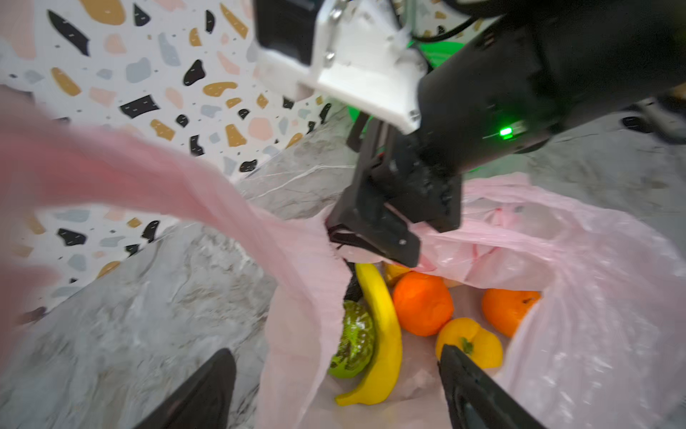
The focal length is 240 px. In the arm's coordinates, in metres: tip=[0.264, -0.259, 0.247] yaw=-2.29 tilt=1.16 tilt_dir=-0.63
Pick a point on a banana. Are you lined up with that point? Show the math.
Banana: at (379, 380)
Going straight down, the gripper lands at: (375, 412)
Offset right in the image ≈ 0.009 m
Offset up in the image ≈ 0.024 m
Image right, in the arm's axes = (cos(yaw), sin(yaw)) = (cos(-2.29), sin(-2.29)) = (-0.659, -0.752)
Image up, in the arm's axes = (-sin(yaw), cos(yaw)) = (0.752, -0.659)
Move = offset right × image right + offset up × image up = 0.009 × (-0.659, -0.752) + 0.024 × (0.752, -0.659) = (0.012, -0.023) m
New position = tip + move = (0.264, -0.259) + (0.012, -0.023) = (0.276, -0.282) m
Length of the move = √(0.012² + (-0.023)²) = 0.026 m
Lined up (within 0.02 m)? 0.026 ≥ 0.02, so no
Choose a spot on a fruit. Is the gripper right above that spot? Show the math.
Fruit: at (422, 300)
Going straight down, the gripper lands at: (375, 412)
Offset right in the image ≈ 0.069 m
Offset up in the image ≈ 0.095 m
Image right, in the arm's axes = (cos(yaw), sin(yaw)) = (cos(-2.29), sin(-2.29)) = (-0.659, -0.752)
Image up, in the arm's axes = (-sin(yaw), cos(yaw)) = (0.752, -0.659)
Move = offset right × image right + offset up × image up = 0.069 × (-0.659, -0.752) + 0.095 × (0.752, -0.659) = (0.026, -0.114) m
New position = tip + move = (0.264, -0.259) + (0.026, -0.114) = (0.290, -0.373) m
Length of the move = √(0.026² + (-0.114)²) = 0.117 m
Lined up (within 0.02 m)? 0.117 ≥ 0.02, so no
